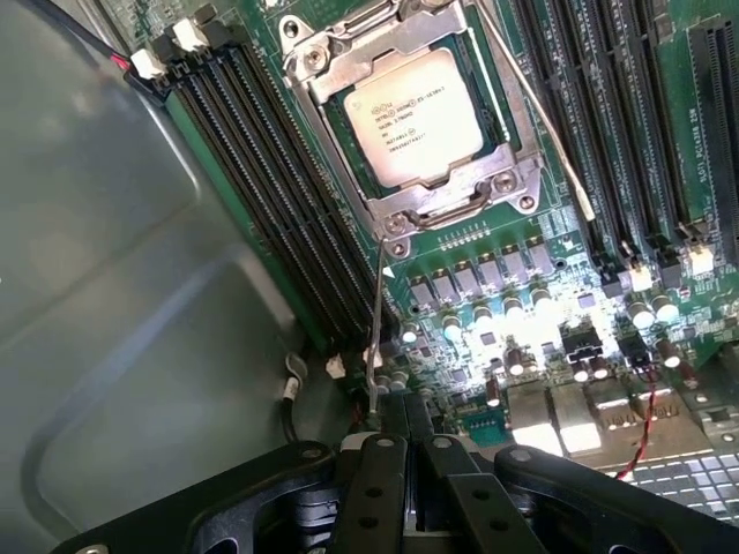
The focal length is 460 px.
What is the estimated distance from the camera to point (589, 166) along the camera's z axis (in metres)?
0.17

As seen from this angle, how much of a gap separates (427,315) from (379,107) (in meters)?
0.10

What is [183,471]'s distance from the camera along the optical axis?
14.4 cm

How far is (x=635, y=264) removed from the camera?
0.17 meters

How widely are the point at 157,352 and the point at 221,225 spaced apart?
0.233 ft

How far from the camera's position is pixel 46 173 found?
0.13 metres

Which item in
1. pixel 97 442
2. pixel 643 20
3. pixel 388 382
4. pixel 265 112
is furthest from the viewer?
pixel 388 382

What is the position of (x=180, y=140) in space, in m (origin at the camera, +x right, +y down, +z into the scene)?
(-0.079, -0.060, 0.190)

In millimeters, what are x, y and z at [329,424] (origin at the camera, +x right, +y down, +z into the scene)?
(-20, 71, 228)

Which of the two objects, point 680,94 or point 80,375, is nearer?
point 80,375

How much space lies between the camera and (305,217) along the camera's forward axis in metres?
0.20

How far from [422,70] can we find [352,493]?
0.447 ft

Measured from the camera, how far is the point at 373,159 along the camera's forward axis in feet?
0.57

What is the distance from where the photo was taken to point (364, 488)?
86mm

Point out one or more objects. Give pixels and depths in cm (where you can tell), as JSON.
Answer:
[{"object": "cpu", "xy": [415, 117], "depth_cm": 16.5}, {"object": "thin wire lever", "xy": [374, 323]}]

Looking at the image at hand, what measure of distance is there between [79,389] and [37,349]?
0.01 metres

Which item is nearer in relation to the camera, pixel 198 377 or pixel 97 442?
pixel 97 442

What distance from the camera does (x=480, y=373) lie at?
0.752 feet
